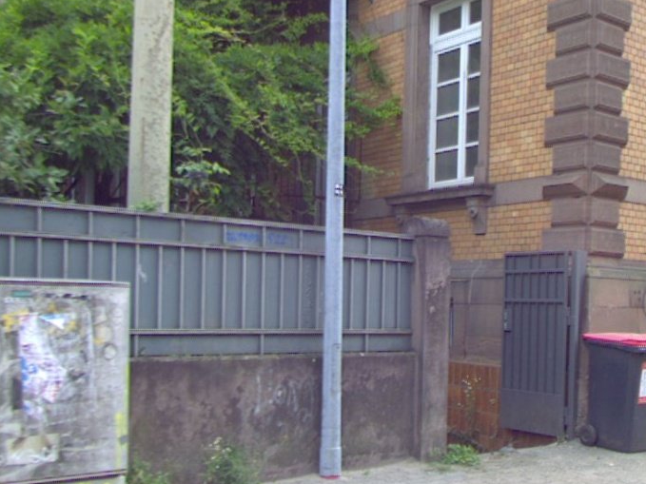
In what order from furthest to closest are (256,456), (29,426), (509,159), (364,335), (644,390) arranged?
(509,159), (644,390), (364,335), (256,456), (29,426)

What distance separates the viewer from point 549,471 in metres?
7.46

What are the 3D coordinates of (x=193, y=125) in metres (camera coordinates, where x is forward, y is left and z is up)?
(10.56, 1.42, 1.23)

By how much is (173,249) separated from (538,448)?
4.00m

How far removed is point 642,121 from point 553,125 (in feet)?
3.44

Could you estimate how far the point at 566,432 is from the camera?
908 cm

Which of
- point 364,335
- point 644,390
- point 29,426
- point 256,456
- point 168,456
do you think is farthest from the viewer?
point 644,390

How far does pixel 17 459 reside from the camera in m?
5.12

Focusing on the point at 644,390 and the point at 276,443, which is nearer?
the point at 276,443

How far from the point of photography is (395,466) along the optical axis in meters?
7.38

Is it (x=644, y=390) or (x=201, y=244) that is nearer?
(x=201, y=244)

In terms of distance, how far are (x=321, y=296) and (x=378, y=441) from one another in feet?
4.11

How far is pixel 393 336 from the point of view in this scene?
763 centimetres

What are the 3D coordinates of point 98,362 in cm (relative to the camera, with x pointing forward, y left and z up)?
(544, 130, -67)

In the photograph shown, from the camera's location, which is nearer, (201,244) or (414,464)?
(201,244)

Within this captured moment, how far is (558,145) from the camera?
9.95 m

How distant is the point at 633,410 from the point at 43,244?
5.56 m

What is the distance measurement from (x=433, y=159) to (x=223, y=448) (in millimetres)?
6686

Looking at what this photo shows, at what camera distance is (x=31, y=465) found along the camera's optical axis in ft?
16.9

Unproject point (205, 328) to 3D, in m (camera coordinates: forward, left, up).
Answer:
(6.53, 0.81, -0.58)

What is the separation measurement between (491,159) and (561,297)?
220 cm

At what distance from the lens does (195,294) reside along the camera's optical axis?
256 inches

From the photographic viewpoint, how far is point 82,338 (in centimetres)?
537
